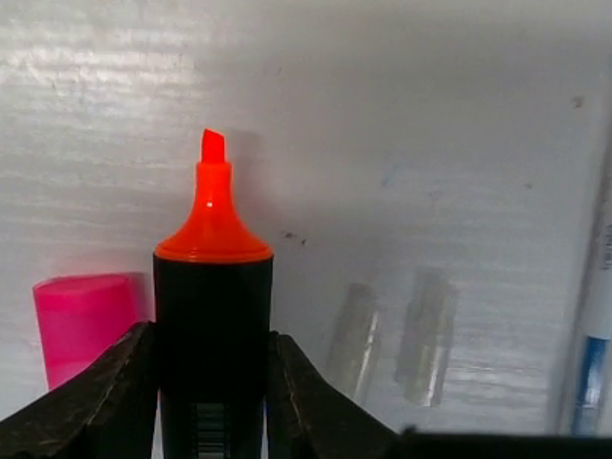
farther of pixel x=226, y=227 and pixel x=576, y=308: pixel x=576, y=308
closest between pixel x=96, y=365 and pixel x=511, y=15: pixel x=96, y=365
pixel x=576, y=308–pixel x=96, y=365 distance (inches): 5
